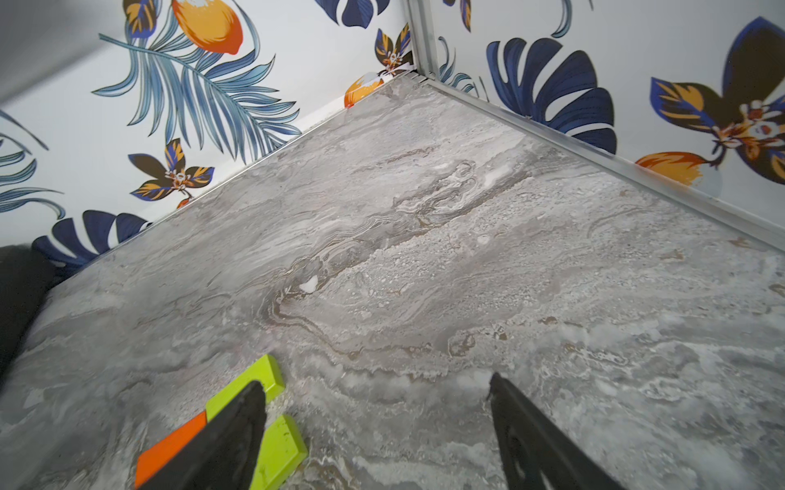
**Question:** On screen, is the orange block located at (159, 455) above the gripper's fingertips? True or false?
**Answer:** False.

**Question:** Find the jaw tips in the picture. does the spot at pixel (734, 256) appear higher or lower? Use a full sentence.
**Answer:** The spot at pixel (734, 256) is higher in the picture.

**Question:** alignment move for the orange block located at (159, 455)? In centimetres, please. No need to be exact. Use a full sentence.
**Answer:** Getting the TCP in line with the orange block located at (159, 455) takes 18 cm to the left and 15 cm down.

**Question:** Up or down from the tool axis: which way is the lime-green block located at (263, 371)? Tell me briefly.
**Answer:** Move down.

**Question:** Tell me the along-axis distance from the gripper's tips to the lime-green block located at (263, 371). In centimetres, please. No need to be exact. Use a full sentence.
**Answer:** Counting only the direction the gripper points, the lime-green block located at (263, 371) is ahead of the jaw tips by 10 cm.

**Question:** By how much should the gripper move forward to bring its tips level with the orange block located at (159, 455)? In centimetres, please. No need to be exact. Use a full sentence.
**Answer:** Along where the gripper points, the separation between its tips and the orange block located at (159, 455) is 6 cm.

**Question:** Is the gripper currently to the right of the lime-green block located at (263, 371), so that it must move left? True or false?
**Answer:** True.

